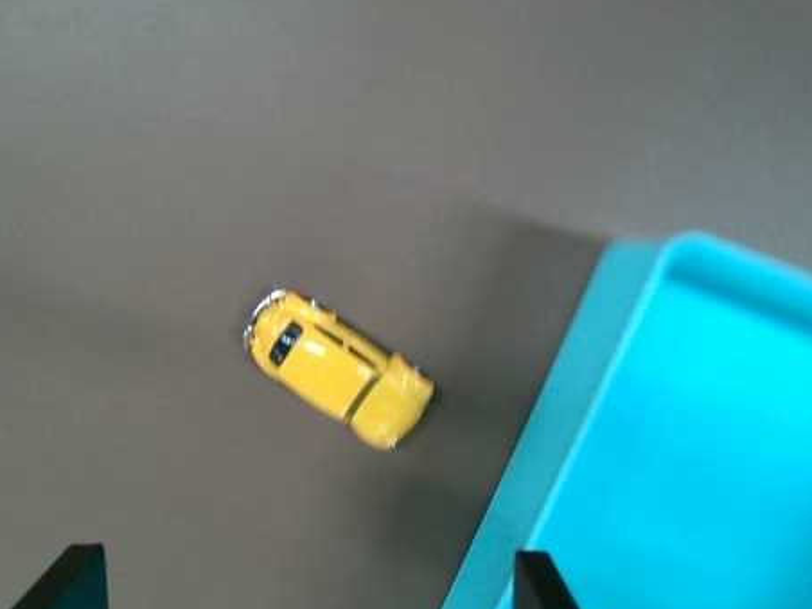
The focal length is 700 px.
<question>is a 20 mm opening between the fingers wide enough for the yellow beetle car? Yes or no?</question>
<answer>no</answer>
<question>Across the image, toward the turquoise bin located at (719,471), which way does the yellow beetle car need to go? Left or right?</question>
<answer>right</answer>
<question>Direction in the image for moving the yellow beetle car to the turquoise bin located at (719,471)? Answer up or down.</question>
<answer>down</answer>
